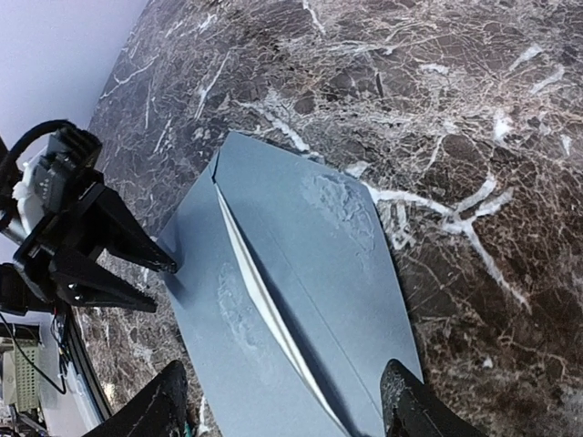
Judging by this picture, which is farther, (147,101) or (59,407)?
(59,407)

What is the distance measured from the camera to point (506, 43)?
0.109 meters

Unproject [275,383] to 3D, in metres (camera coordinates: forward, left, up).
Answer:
(0.156, 0.004, -0.091)

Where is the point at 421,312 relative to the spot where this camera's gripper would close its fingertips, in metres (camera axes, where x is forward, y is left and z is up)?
(0.027, -0.058, 0.012)

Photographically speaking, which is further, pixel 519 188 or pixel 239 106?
pixel 239 106

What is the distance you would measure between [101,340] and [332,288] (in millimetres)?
327

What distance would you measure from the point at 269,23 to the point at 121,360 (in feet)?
1.173

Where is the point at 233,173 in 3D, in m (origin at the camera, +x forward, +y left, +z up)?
(0.211, 0.034, 0.031)

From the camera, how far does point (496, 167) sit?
109 millimetres

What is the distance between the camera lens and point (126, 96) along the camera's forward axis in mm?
427

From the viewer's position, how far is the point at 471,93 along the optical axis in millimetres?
120

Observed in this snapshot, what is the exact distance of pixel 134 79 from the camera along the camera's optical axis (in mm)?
422

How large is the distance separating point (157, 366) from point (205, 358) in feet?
0.248

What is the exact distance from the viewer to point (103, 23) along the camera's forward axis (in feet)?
1.709

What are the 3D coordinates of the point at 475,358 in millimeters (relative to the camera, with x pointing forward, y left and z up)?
(101, -78, -56)

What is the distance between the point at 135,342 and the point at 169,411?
22.7 centimetres

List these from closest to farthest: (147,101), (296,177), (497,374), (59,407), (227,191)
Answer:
(497,374) → (296,177) → (227,191) → (147,101) → (59,407)

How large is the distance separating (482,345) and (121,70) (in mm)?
651

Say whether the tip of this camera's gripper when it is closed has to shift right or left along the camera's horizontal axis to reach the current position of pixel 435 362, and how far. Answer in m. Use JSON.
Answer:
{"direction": "right", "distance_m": 0.064}

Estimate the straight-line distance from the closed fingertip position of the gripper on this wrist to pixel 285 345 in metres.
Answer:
0.066

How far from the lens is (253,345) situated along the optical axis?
0.558 feet

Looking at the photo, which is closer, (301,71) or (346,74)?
(346,74)

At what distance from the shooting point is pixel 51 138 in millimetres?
125

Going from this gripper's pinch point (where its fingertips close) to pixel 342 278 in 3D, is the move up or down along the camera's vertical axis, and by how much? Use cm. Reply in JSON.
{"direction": "up", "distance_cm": 2.4}

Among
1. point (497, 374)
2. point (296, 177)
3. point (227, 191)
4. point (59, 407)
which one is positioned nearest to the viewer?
point (497, 374)

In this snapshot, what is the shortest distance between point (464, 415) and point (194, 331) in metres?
0.176

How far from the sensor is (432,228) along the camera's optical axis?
0.124 m
